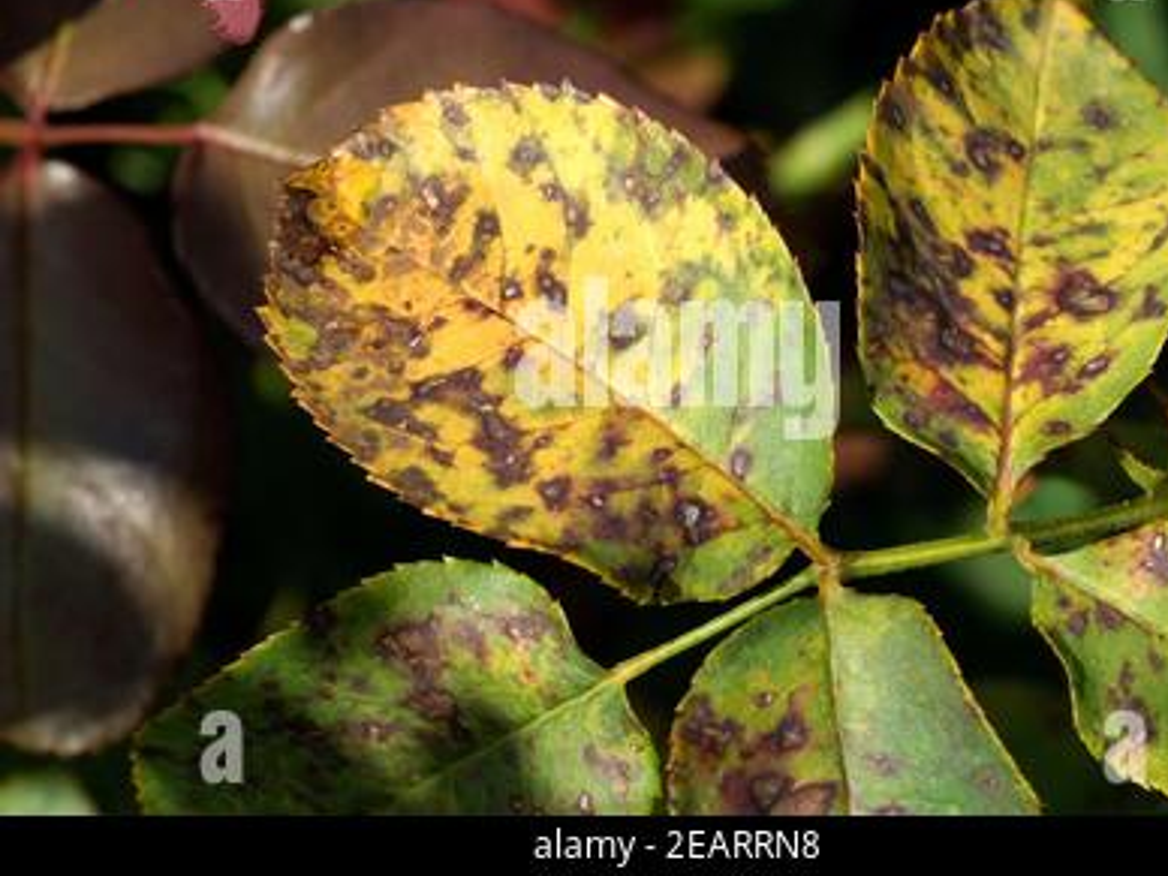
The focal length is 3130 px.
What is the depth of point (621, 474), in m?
0.232
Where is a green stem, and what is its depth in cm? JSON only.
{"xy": [1049, 537], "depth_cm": 23.4}
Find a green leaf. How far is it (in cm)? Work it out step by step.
Location: (558, 335)
Edges: (305, 173), (823, 504)
Size in pixels = √((823 − 305)² + (504 − 173)²) = 615 px
True size ≈ 4.5 cm
Distance = focal length × true size / size in pixels = 3130 × 4.5 / 615 = 22.9 cm
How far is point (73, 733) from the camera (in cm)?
26.8
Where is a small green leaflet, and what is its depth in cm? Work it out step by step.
Location: (413, 711)
Edges: (142, 736), (624, 693)
Size in pixels = √((624 − 142)² + (736 − 693)²) = 484 px
True size ≈ 3.6 cm
Distance = focal length × true size / size in pixels = 3130 × 3.6 / 484 = 23.3 cm
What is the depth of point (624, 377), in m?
0.231
